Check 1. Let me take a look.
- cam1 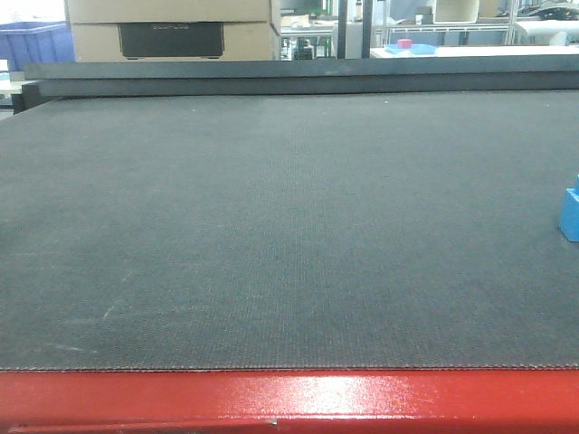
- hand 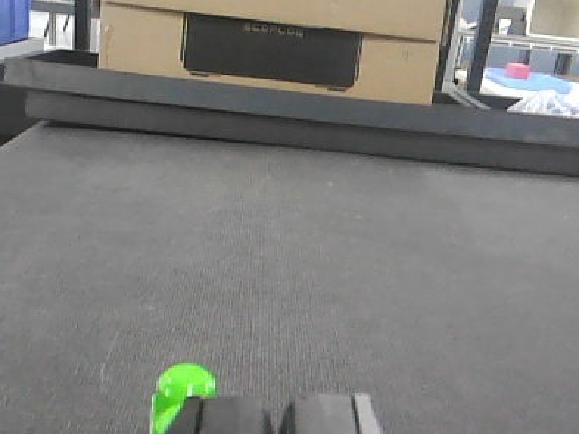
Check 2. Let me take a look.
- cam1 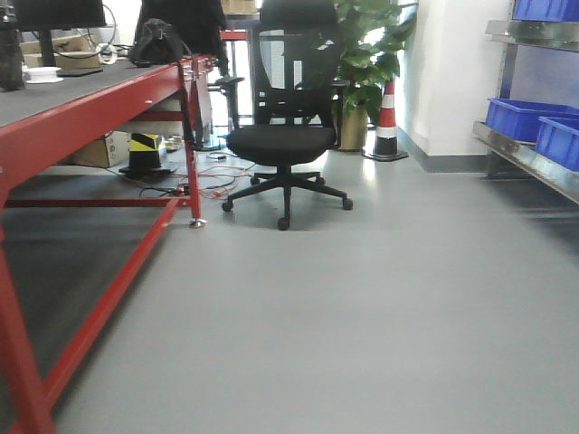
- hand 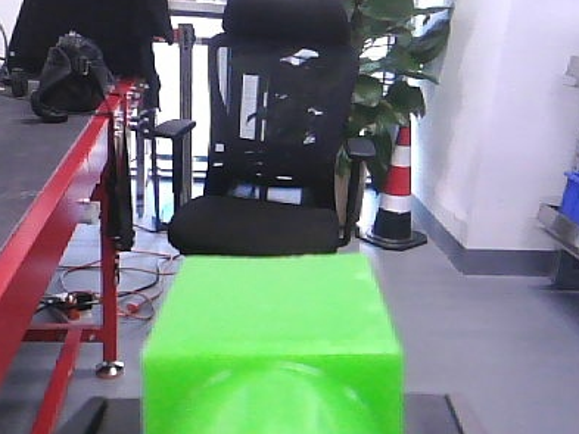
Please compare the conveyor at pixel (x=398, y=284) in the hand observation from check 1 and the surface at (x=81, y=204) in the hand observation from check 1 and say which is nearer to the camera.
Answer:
The nearer one is the conveyor at pixel (x=398, y=284) in the hand observation from check 1.
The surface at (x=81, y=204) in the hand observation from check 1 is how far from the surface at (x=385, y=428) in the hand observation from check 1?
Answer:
They're about 16.1 in apart.
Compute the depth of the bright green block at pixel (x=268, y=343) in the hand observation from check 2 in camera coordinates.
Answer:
The camera is 3.6 in from the bright green block at pixel (x=268, y=343) in the hand observation from check 2.
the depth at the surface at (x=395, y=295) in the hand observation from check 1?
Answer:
Depth: 22.3 in.
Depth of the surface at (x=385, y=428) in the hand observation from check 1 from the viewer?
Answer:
15.4 in.
